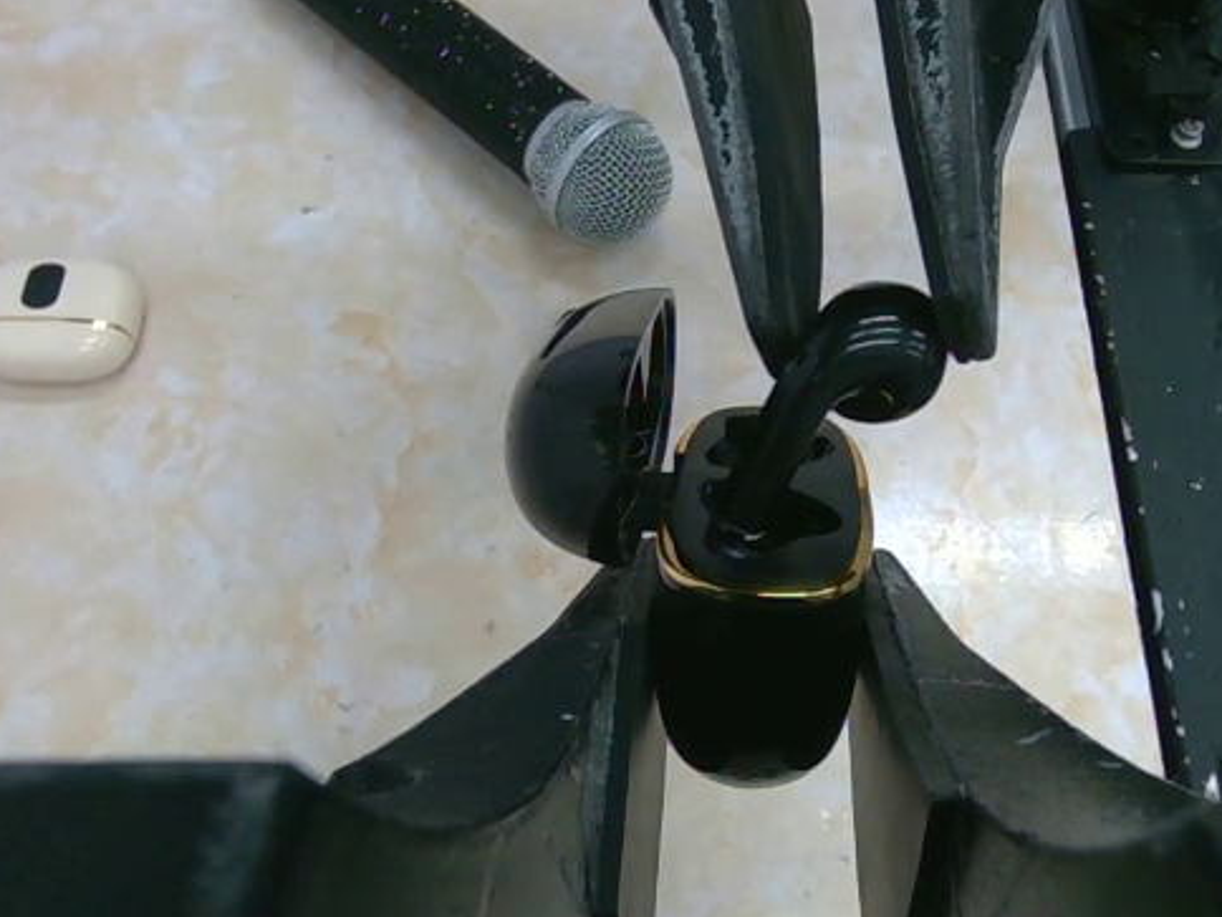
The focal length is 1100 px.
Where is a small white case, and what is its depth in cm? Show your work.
Pixel: (56, 309)
Endpoints: (54, 258), (54, 382)
Size in the image = 382 - 258 = 124 px
Physical size ≈ 4.3 cm
Depth = focal length * physical size / size in the image = 1100 * 4.3 / 124 = 38.1 cm
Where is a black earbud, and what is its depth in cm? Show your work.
Pixel: (867, 367)
Endpoints: (717, 513), (930, 300)
Size in the image = sqrt((930 - 717)^2 + (513 - 300)^2) = 301 px
Physical size ≈ 3.1 cm
Depth = focal length * physical size / size in the image = 1100 * 3.1 / 301 = 11.3 cm
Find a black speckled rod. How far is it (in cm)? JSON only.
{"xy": [385, 6], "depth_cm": 42.0}
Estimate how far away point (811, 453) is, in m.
0.124
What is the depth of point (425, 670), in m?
0.352
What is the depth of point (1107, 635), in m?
0.376
